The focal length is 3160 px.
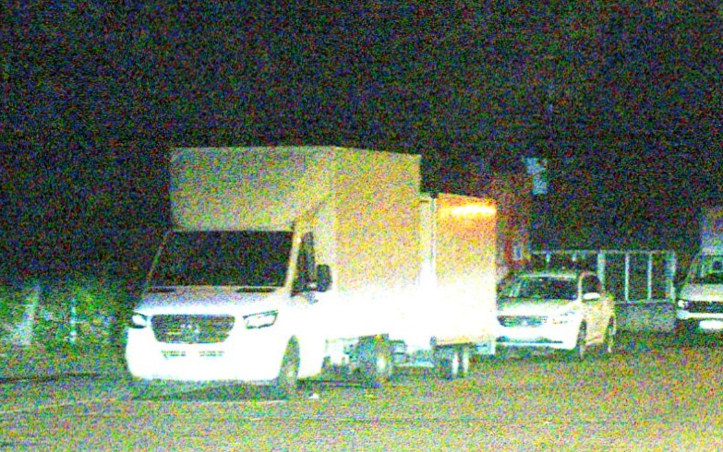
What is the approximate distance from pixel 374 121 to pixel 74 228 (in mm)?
14773

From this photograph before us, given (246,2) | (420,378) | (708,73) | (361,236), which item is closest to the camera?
(361,236)

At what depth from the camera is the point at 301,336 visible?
38062mm

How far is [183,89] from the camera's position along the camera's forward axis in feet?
145

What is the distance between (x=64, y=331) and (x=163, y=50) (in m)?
5.47

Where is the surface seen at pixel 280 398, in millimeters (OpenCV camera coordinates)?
(-978, 2073, 38131)

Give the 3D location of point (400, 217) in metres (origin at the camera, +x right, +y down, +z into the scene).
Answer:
(0.52, -0.12, 41.78)

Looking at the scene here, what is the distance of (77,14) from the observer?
4185cm

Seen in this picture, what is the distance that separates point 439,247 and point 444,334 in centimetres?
177

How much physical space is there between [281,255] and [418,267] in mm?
3900

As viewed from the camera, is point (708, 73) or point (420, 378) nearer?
point (420, 378)

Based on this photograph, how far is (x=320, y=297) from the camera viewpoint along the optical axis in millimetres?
38690

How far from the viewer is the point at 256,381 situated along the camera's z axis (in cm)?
3777

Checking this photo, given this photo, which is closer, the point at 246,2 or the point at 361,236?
the point at 361,236

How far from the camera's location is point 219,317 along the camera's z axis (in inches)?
1500

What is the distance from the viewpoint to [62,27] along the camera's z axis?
135ft

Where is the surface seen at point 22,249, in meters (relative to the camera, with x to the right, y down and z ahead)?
(-4.83, 0.34, 45.11)

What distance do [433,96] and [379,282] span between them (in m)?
15.4

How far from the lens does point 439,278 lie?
43.8 metres

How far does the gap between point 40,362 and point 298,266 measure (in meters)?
7.68

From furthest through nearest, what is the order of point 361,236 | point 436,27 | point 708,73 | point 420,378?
point 708,73
point 436,27
point 420,378
point 361,236

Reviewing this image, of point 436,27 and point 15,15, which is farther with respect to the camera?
point 436,27

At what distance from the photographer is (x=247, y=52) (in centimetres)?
4674
